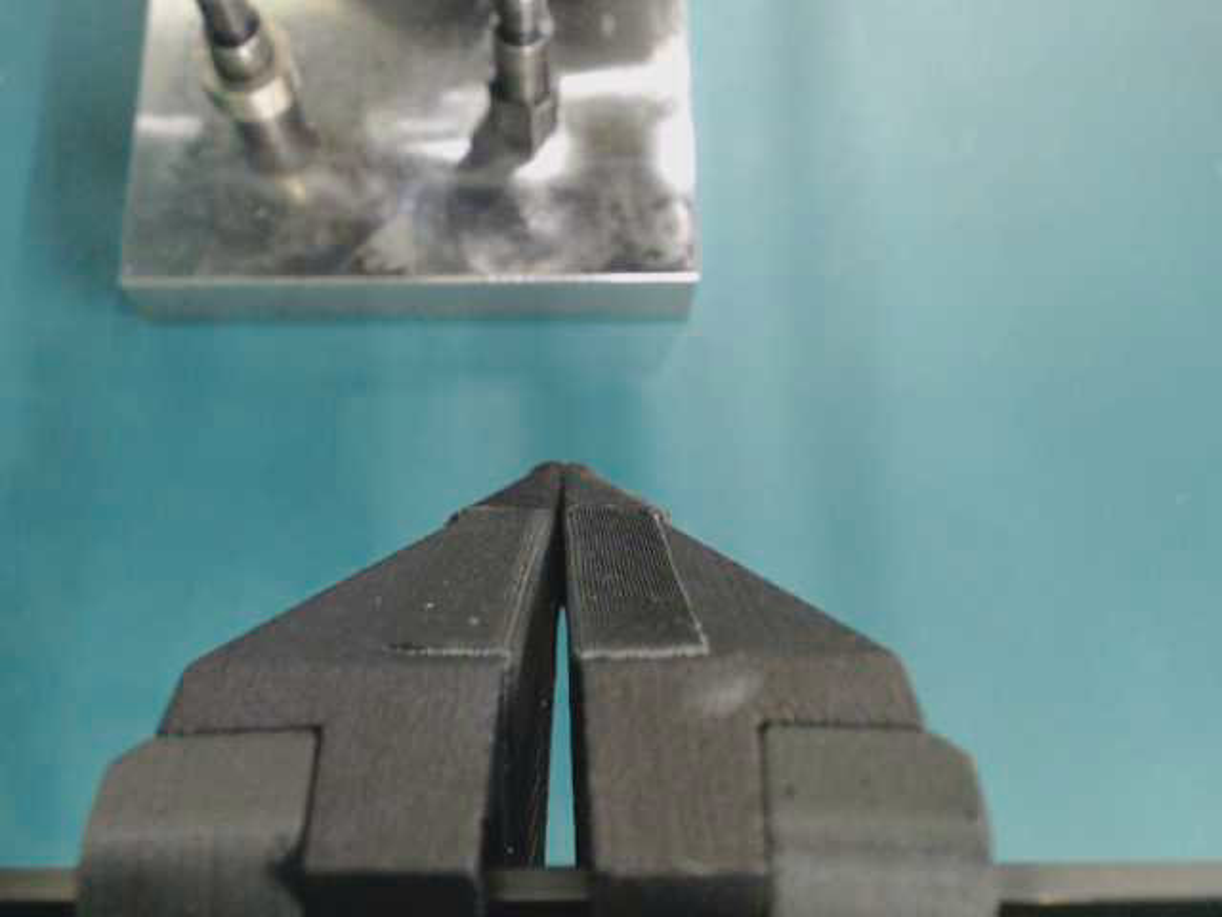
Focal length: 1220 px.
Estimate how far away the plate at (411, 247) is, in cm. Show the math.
True size ~ 14.7 cm
Opposite edges: (134, 158), (694, 158)
Apparent size = 694 - 134 = 560 px
Depth = focal length * true size / apparent size = 1220 * 14.7 / 560 = 32.0 cm
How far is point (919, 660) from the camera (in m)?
0.300
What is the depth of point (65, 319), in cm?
32.8
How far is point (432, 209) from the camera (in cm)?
31.4
